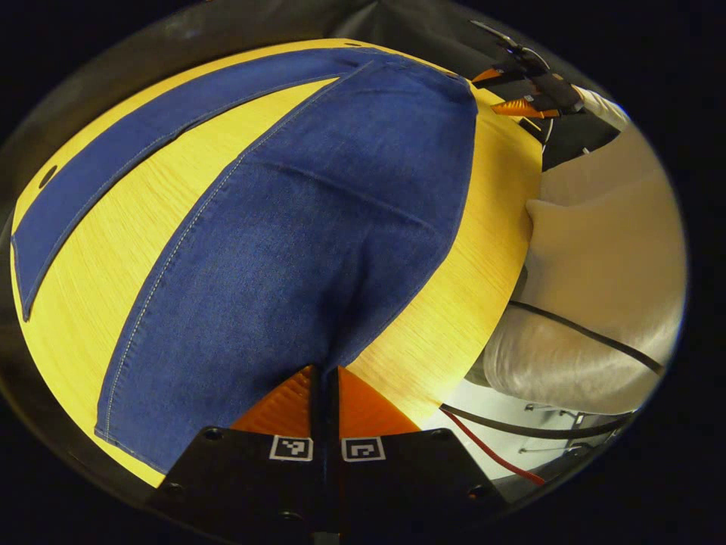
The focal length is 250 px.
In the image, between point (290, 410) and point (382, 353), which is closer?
point (290, 410)

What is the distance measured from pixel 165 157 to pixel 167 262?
13.3cm

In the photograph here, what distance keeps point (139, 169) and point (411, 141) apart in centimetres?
27.9

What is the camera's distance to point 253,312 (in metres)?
0.139

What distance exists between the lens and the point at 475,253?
0.631 ft

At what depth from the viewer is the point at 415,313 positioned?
16.6cm

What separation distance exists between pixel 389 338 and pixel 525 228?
0.670 ft

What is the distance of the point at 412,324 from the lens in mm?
164

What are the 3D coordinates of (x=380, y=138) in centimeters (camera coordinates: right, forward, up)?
(2.2, 20.1, 14.7)

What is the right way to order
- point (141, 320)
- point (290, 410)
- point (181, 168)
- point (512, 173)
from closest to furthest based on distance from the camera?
point (290, 410)
point (141, 320)
point (181, 168)
point (512, 173)

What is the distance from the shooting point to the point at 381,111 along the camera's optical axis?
0.711 feet

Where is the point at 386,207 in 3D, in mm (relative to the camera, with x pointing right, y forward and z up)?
(19, 180, 57)

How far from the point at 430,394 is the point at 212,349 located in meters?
0.158

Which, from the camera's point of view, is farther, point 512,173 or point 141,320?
point 512,173

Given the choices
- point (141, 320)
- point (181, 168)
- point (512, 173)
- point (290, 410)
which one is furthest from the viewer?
point (512, 173)

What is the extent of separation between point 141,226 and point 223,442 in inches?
7.59

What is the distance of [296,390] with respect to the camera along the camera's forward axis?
105 mm

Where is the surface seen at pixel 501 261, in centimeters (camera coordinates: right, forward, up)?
(12.9, 19.9, 1.2)

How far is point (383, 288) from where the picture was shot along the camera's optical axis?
162mm

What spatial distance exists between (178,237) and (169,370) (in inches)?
4.36

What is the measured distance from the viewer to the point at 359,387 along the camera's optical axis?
11.4cm

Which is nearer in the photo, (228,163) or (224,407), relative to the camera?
(224,407)

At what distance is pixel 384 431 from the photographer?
77 mm
